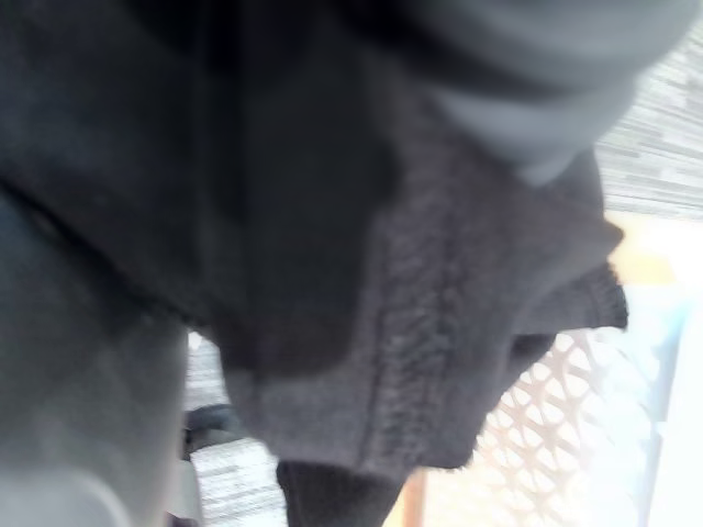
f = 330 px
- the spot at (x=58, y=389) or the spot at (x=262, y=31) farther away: The spot at (x=58, y=389)
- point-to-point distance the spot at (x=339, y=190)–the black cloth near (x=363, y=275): 0.6 inches
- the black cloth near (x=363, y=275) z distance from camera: 2.5 inches
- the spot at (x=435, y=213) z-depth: 2.4 inches
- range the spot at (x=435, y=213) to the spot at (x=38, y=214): 3.7 inches
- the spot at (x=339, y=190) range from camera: 2.4 inches
